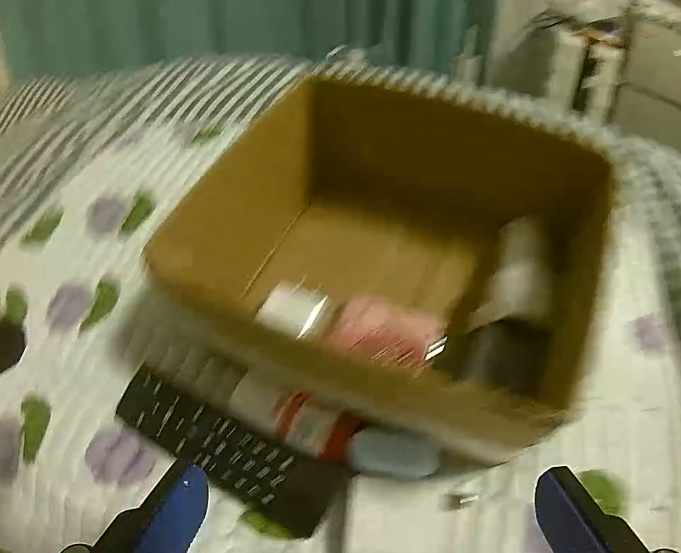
I'm trying to figure out if the black remote @ (225, 446) or the point at (143, 219) is closer to the camera. Which? Don't guess: give "can't see it" if it isn't shown.
Pretty sure it's the black remote @ (225, 446).

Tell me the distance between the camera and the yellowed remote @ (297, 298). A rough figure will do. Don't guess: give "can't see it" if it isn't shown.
can't see it

What distance separates the point at (88, 328) from the camera? A rough figure will do.
Approximately 29 centimetres.

The point at (591, 25) closer than 300 centimetres to the lens? Answer yes or no.
Yes

In this photo, does the open cardboard box @ (233, 238) lie less than 20 centimetres from the point the shot was taken from? Answer yes or no. Don't guess: give "can't see it" if it isn't shown.
No

Can you tell if the pink packet @ (385, 323) is closer to the camera than the point at (588, 131)? Answer yes or no. Don't guess: give "can't see it" if it isn't shown.
Yes

